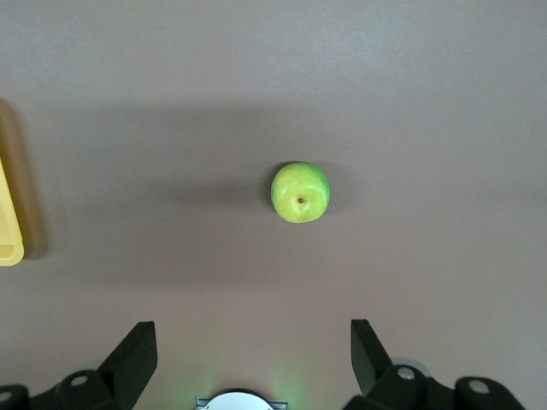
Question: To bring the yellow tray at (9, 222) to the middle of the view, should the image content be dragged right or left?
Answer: Right.

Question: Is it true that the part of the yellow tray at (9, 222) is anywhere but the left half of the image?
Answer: No.

